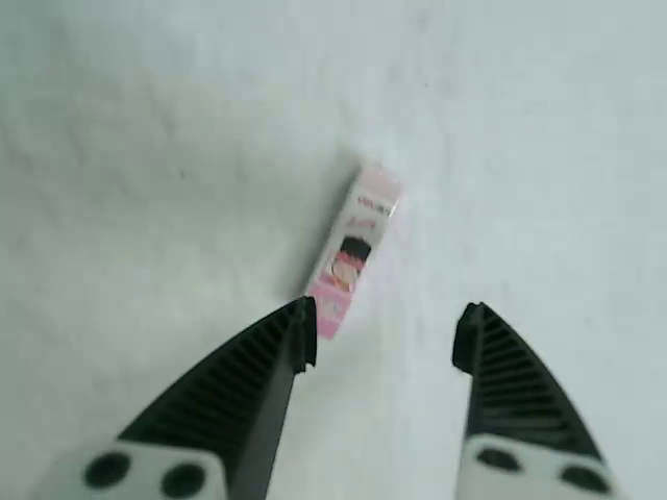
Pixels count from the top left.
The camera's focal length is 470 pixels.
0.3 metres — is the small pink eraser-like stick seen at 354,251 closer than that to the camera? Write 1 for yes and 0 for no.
1
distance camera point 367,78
15.7 centimetres
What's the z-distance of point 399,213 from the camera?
16.8 centimetres
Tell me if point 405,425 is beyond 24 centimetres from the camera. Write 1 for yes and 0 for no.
0
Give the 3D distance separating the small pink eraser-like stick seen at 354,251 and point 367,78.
5.8 centimetres
